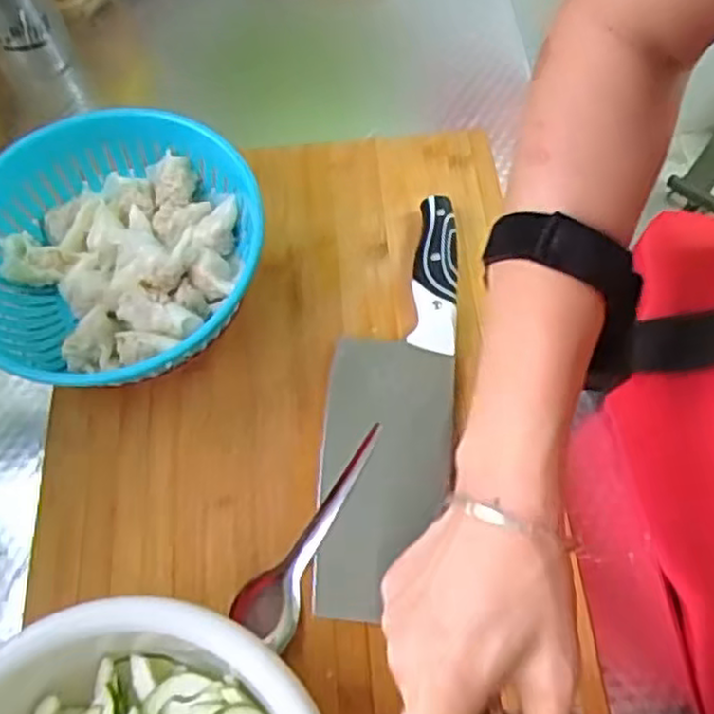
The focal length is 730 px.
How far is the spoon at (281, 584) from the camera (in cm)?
46.7
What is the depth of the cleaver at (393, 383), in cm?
51.6
